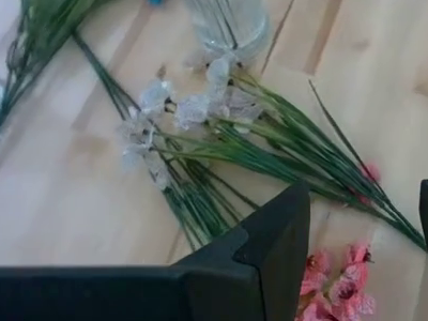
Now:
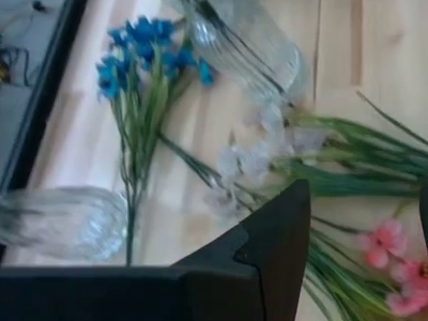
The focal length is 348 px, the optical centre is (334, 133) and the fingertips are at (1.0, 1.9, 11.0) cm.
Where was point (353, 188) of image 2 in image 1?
[273, 169]
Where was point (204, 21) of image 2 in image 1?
out of view
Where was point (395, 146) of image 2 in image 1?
[325, 144]
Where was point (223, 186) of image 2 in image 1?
[139, 120]
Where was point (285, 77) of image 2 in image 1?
[244, 34]
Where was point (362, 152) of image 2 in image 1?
[292, 138]
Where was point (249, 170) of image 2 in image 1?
[181, 118]
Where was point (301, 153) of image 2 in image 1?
[235, 117]
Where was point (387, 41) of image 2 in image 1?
[352, 45]
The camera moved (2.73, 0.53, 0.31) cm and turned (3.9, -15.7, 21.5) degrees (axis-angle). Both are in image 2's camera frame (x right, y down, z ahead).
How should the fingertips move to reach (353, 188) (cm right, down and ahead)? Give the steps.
In image 1: (273, 169)
Lens distortion: small
With the camera's turn undone = (273, 169) rotated by (-3.9, 15.7, -21.5) degrees = (389, 195)
Parallax in x = 389 - 353 = 36 px
Pixels from centre = 389 - 334 = 55 px
Depth = (focal length * move right - pixels from centre * move ahead) / parallax = (348 * 2.73 - 55 * 0.31) / 36 = (950.04 - 17.05) / 36 = 932.99 / 36 = 25.9 cm
Right of the camera = (x - centre x) * depth / focal length = (353 - 334) * 25.9 / 348 = 1.4 cm
Down from the camera = (y - centre y) * depth / focal length = (188 - 133) * 25.9 / 348 = 4.1 cm
From the fingertips = (right, down, depth) - fingertips = (1.4, 4.1, 25.9) - (1.0, 1.9, 11.0) = (0.4, 2.2, 14.9) cm
If I closed now, would that point be between the fingertips? no
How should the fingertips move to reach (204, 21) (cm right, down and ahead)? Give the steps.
In image 1: out of view, so can't triangulate
Depth by eye ≈ 24.1 cm
Right of the camera = (x - centre x) * depth / focal length = (204 - 334) * 24.1 / 348 = -9.0 cm
Down from the camera = (y - centre y) * depth / focal length = (21 - 133) * 24.1 / 348 = -7.8 cm
From the fingertips = (right, down, depth) - fingertips = (-9.0, -7.8, 24.1) - (1.0, 1.9, 11.0) = (-10.0, -9.7, 13.1) cm
If I closed now, would that point be between the fingertips? no
